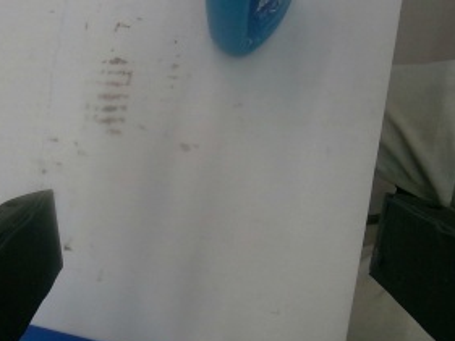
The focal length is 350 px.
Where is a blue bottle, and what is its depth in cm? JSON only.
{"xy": [243, 20], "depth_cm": 24.3}
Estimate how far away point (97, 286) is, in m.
0.324
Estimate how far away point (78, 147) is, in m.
0.331
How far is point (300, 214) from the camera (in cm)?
30.2
